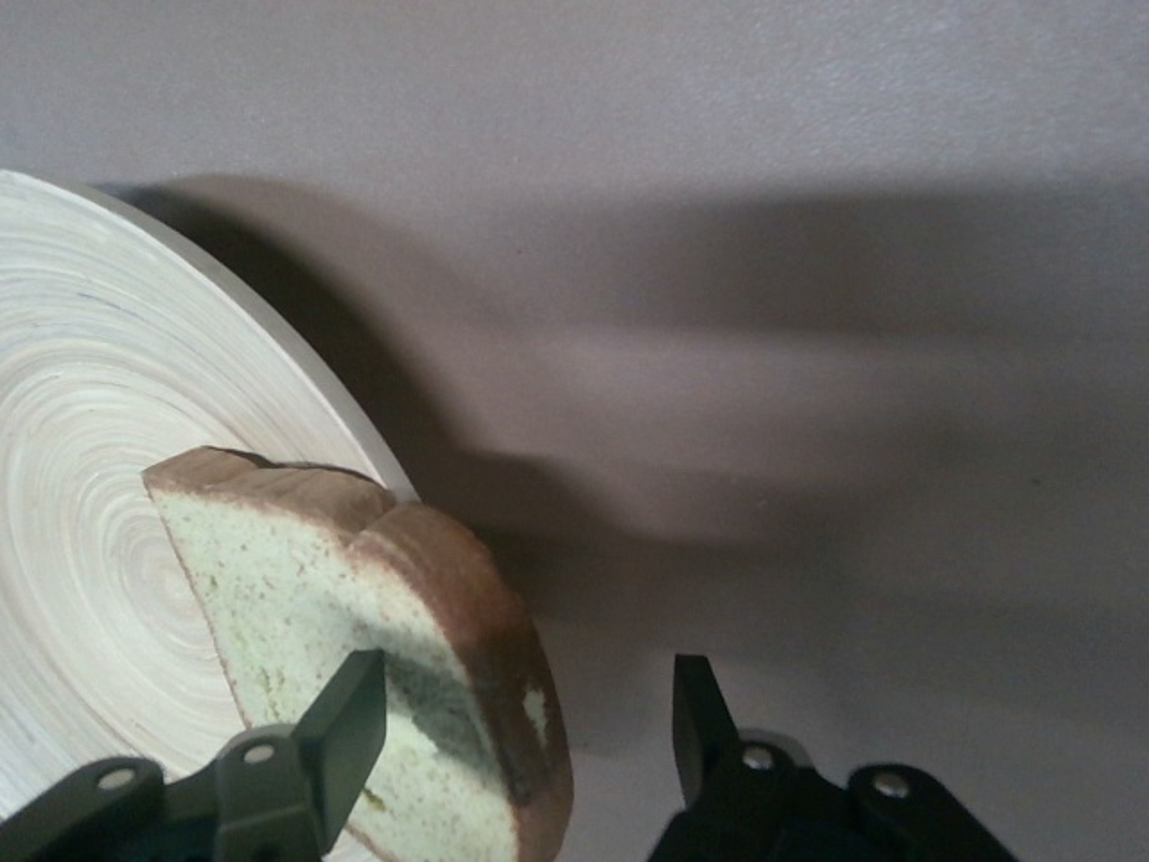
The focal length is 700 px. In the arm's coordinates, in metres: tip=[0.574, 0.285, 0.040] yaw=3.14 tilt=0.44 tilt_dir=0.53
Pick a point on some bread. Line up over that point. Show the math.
Bread: pixel (309, 570)
Going straight down, the gripper lands at: (533, 686)
Offset right in the image ≈ -0.050 m
Offset up in the image ≈ 0.029 m
Image right, in the arm's axes = (cos(yaw), sin(yaw)) = (cos(3.14), sin(3.14)) = (-1.000, 0.002)
Image up, in the arm's axes = (-sin(yaw), cos(yaw)) = (-0.002, -1.000)
Move = offset right · image right + offset up · image up = -0.050 · (-1.000, 0.002) + 0.029 · (-0.002, -1.000) = (0.050, -0.029) m
Goal = tip + move = (0.574, 0.285) + (0.050, -0.029) = (0.624, 0.256) m
Distance to move = √(0.050² + (-0.029)²) = 0.058 m
Lined up to begin with (within 0.02 m)? 0.058 ≥ 0.02, so no
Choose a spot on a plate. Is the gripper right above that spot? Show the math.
Plate: pixel (140, 354)
Going straight down, the gripper lands at: (533, 686)
Offset right in the image ≈ -0.138 m
Offset up in the image ≈ 0.067 m
Image right, in the arm's axes = (cos(yaw), sin(yaw)) = (cos(3.14), sin(3.14)) = (-1.000, 0.002)
Image up, in the arm's axes = (-sin(yaw), cos(yaw)) = (-0.002, -1.000)
Move = offset right · image right + offset up · image up = -0.138 · (-1.000, 0.002) + 0.067 · (-0.002, -1.000) = (0.138, -0.067) m
Goal = tip + move = (0.574, 0.285) + (0.138, -0.067) = (0.712, 0.218) m
Distance to move = √(0.138² + (-0.067)²) = 0.153 m
Lined up (within 0.02 m)? 0.153 ≥ 0.02, so no
